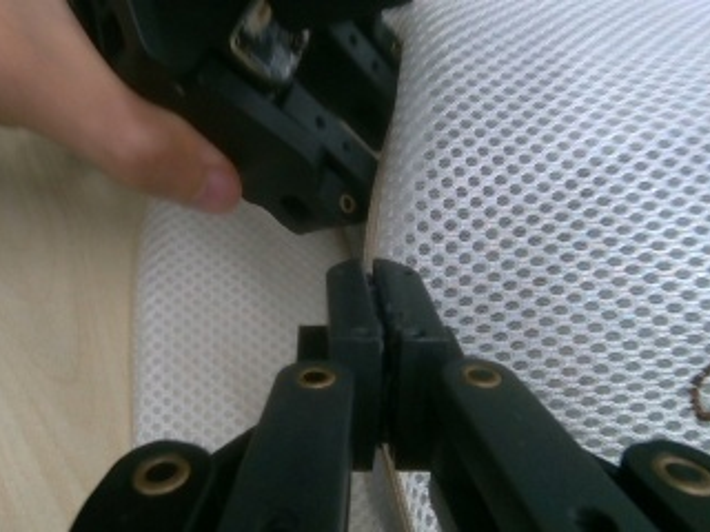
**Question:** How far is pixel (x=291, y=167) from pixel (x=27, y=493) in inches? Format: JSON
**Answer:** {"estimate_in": 5.0}

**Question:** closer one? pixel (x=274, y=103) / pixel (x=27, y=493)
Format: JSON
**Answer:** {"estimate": "pixel (x=274, y=103)"}

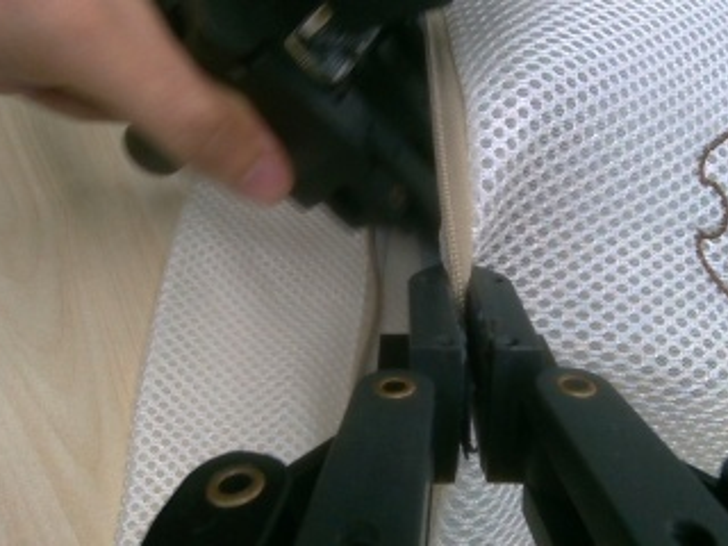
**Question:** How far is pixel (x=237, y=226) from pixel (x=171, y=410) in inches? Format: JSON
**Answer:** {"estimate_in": 2.9}

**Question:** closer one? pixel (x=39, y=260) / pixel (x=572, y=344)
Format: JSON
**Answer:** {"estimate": "pixel (x=572, y=344)"}

